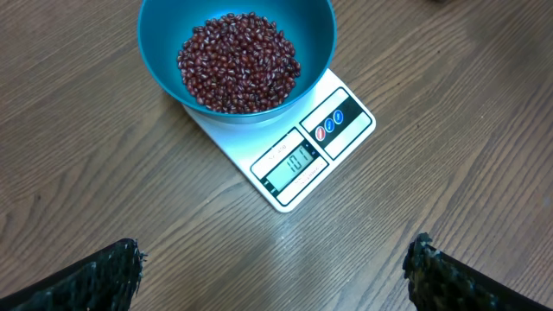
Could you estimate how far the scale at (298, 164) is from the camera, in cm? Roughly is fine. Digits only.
30
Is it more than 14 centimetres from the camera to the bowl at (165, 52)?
Yes
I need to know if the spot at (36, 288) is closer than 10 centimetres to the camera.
Yes
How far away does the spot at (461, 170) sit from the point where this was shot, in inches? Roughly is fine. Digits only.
13
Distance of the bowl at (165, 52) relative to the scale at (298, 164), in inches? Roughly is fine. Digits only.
7
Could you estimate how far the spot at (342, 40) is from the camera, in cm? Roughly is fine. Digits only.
36
